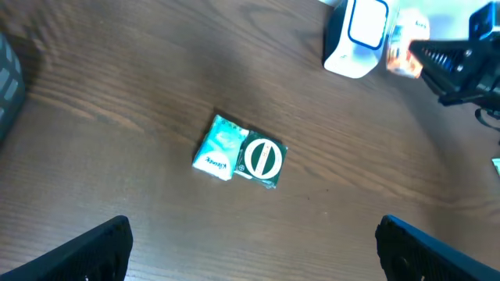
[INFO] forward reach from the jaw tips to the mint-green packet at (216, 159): 21 centimetres
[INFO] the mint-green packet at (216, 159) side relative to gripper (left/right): left
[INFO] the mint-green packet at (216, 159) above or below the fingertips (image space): above
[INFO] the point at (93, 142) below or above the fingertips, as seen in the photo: above
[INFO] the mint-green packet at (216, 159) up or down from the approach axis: down
